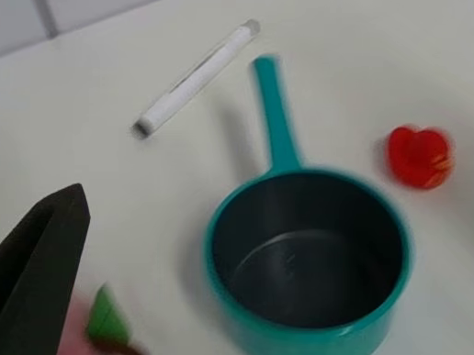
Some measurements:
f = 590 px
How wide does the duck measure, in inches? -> about 1.8 in
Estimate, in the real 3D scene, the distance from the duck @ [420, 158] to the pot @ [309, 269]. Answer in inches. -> about 4.2 in
